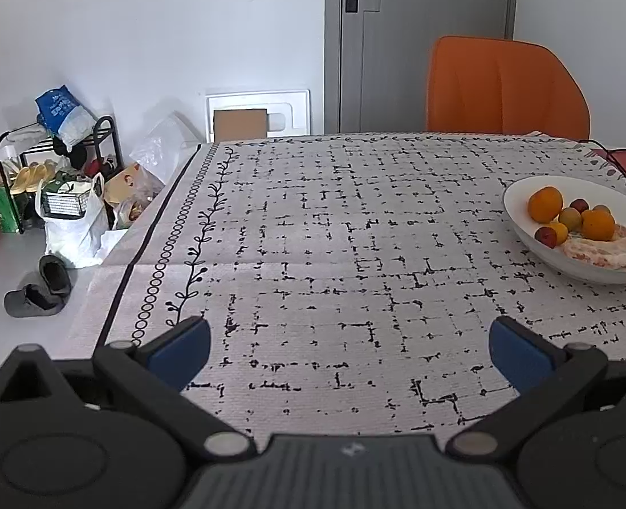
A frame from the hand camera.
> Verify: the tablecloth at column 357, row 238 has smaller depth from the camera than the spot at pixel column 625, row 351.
nope
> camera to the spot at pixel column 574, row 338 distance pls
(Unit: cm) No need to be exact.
Close to 29 centimetres.
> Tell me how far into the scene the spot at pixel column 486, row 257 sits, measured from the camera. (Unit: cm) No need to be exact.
Maybe 39 centimetres.
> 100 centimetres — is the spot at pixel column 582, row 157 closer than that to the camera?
yep
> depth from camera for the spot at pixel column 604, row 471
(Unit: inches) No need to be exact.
Looks like 2 inches.
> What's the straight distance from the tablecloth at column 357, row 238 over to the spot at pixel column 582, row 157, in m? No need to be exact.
About 0.47 metres, straight-line.
